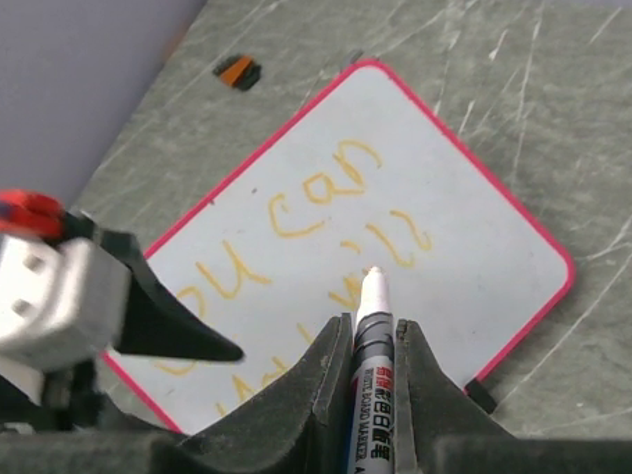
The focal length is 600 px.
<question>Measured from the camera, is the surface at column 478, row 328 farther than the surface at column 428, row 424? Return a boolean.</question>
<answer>true</answer>
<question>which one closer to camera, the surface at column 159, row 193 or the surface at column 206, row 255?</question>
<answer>the surface at column 206, row 255</answer>
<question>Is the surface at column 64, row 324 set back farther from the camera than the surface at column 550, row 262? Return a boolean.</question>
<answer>false</answer>
